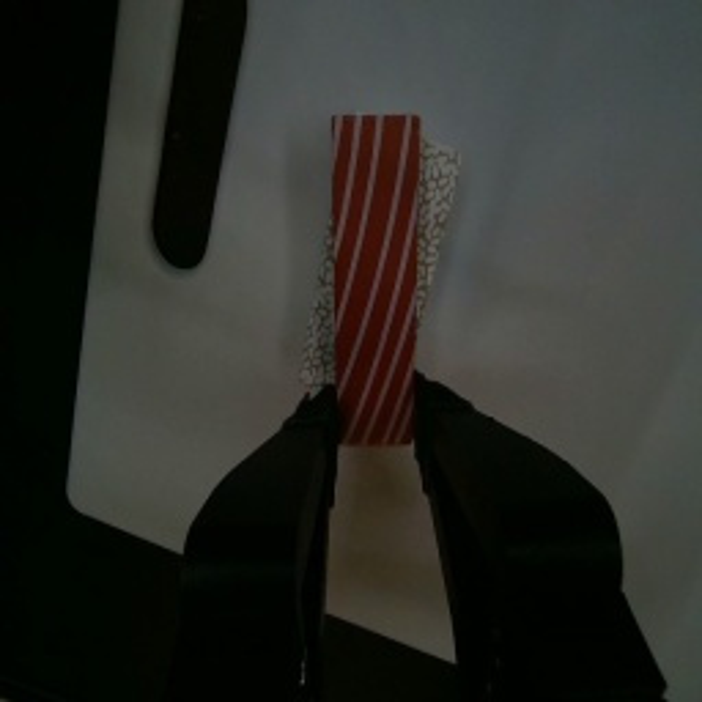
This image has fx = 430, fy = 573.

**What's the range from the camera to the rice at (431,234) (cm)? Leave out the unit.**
14.3

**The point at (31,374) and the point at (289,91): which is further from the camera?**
point at (31,374)

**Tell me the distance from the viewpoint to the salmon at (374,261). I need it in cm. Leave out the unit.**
12.9

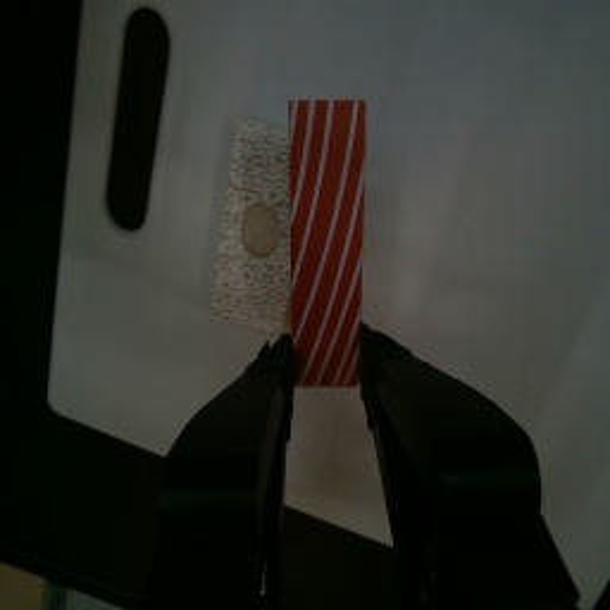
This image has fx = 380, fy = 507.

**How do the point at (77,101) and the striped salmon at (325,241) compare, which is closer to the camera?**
striped salmon at (325,241)

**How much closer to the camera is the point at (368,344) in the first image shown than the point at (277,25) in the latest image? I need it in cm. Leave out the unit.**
4.0

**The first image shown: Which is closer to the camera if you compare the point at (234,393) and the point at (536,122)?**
point at (536,122)

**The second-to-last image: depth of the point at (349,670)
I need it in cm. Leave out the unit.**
21.1

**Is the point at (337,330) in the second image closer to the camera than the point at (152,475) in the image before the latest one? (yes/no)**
Yes.

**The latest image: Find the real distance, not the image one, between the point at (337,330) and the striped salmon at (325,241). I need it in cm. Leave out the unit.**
2.4

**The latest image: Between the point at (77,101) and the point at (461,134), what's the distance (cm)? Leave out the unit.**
19.2

